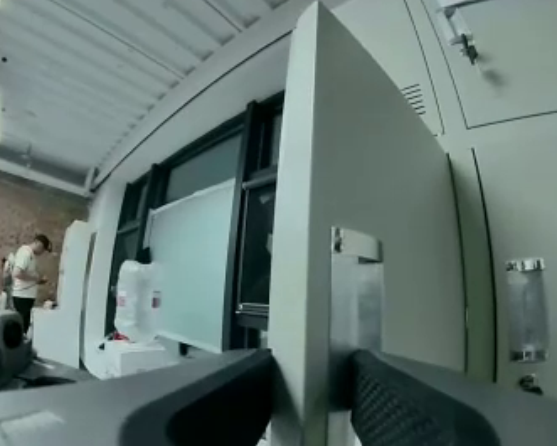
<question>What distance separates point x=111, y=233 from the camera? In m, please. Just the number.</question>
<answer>3.251</answer>
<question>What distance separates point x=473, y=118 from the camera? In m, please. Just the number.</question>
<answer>0.260</answer>
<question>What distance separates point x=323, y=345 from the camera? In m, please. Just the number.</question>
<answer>0.096</answer>
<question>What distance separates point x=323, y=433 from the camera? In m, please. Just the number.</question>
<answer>0.088</answer>
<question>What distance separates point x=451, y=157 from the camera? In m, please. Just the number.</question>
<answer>0.271</answer>
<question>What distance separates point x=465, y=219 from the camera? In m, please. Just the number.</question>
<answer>0.247</answer>
